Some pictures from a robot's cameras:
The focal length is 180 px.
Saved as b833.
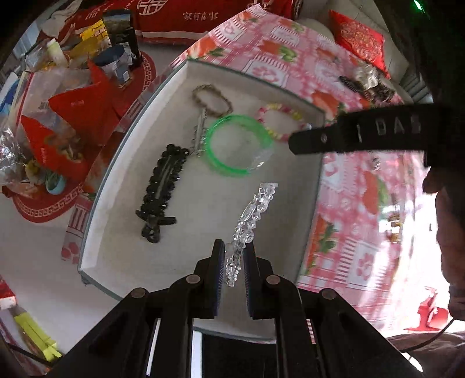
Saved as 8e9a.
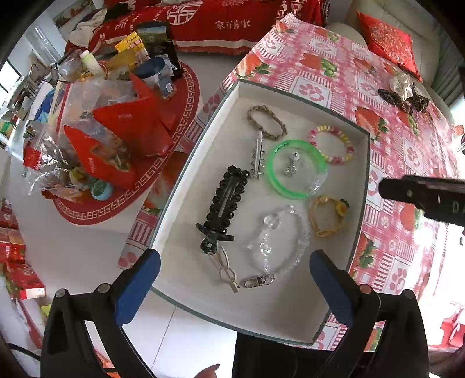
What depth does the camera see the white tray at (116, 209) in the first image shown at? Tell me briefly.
Somewhere near 165 millimetres.
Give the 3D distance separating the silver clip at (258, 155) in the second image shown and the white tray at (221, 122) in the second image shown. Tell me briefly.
Just about 71 millimetres.
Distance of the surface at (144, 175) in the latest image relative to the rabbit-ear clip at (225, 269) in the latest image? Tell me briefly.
About 379 millimetres, straight-line.
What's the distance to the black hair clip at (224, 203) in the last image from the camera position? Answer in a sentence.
The black hair clip at (224, 203) in the last image sits about 203 millimetres away.
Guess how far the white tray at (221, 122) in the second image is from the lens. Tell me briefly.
230 millimetres, roughly.
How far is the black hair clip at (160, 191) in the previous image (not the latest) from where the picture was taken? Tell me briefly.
Estimated at 172 millimetres.
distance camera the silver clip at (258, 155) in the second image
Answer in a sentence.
I'd estimate 217 millimetres.
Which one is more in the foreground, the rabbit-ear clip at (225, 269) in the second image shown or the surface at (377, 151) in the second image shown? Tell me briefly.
the rabbit-ear clip at (225, 269) in the second image shown
